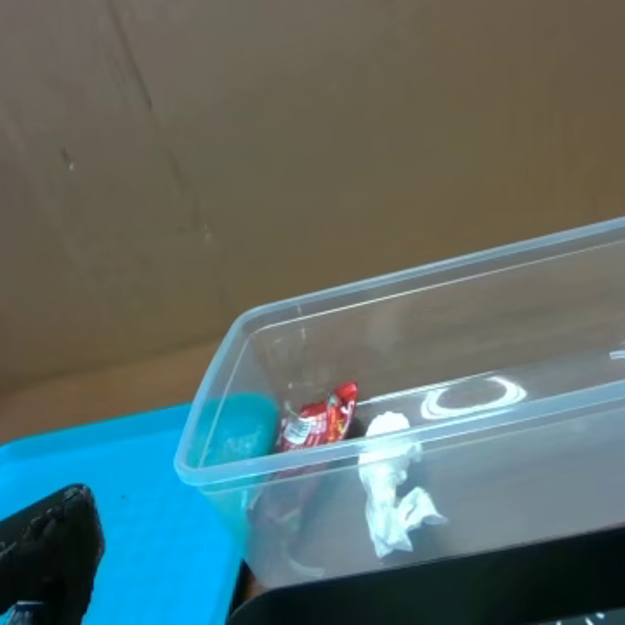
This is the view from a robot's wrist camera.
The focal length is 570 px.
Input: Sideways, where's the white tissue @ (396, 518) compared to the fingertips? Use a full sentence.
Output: Laterally, the white tissue @ (396, 518) lies away from the gripper tips by 15 millimeters right.
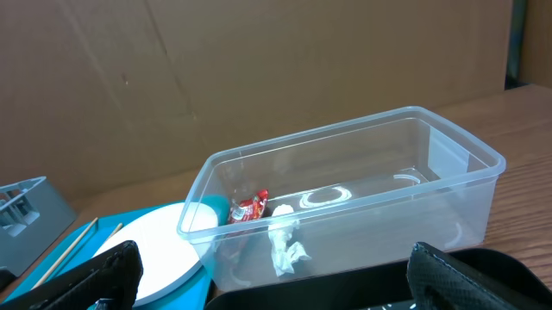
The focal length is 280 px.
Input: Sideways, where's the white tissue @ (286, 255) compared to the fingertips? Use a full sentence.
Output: Laterally, the white tissue @ (286, 255) lies away from the gripper tips by 13 millimeters right.
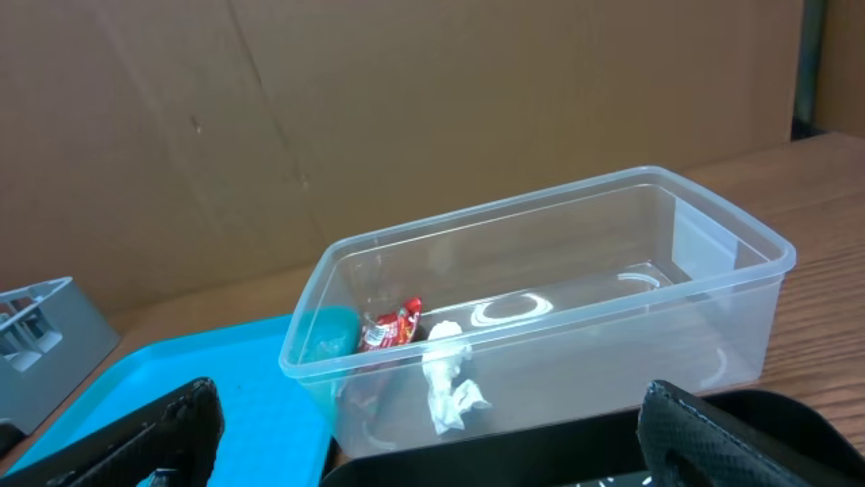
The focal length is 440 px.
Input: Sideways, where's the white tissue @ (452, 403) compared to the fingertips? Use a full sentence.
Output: Laterally, the white tissue @ (452, 403) lies away from the gripper tips by 15 millimeters right.
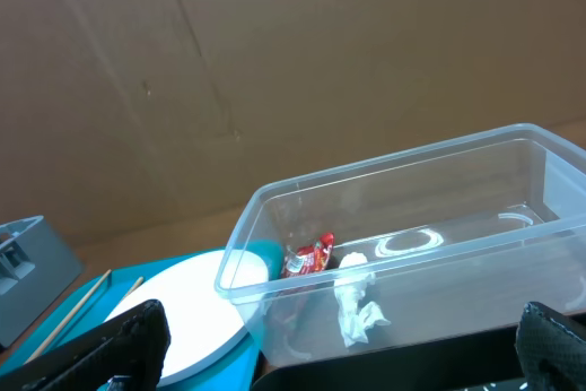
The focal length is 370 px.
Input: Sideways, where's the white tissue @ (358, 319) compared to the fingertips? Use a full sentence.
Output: Laterally, the white tissue @ (358, 319) lies away from the gripper tips by 13 millimeters right.
